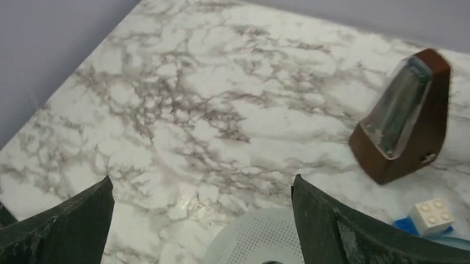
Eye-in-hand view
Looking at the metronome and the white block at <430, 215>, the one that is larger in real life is the metronome.
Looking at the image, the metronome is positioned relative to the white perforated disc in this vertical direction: up.
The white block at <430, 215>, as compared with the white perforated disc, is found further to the right in the image.
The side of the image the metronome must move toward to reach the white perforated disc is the left.
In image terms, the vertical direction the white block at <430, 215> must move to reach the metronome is up.
